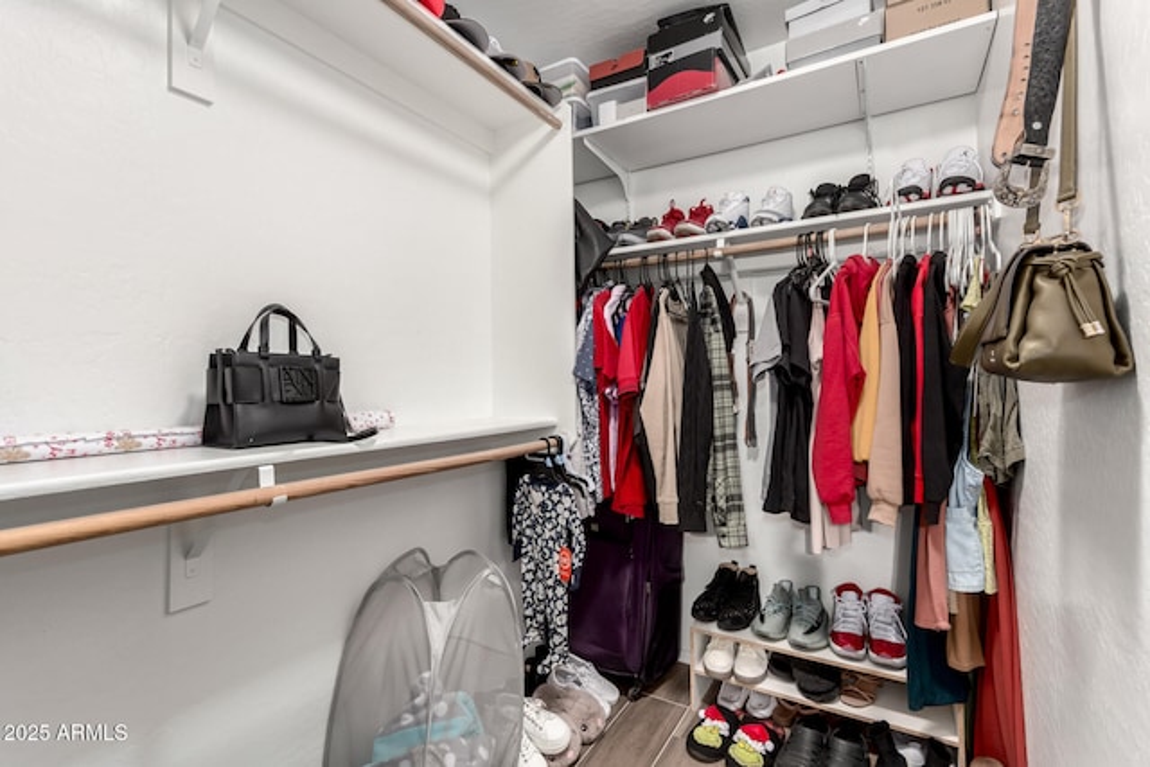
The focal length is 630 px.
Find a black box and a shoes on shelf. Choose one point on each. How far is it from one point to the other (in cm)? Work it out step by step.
Black box: pixel (689, 78), depth ≈ 207.6 cm
Shoes on shelf: pixel (849, 622), depth ≈ 198.8 cm
Offset in the image plane ≈ 182.3 cm
Depth offset = 207.6 - 198.8 = 8.8 cm
Distance = √(offset in the image plane² + depth offset²) = √(182.3² + 8.8²) = 182.5 cm
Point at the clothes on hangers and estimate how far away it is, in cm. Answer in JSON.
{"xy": [547, 561], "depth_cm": 195.0}
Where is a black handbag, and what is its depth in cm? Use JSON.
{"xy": [274, 390], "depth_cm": 132.7}
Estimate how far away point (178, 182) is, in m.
1.371
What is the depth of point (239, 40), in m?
1.483
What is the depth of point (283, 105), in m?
1.565
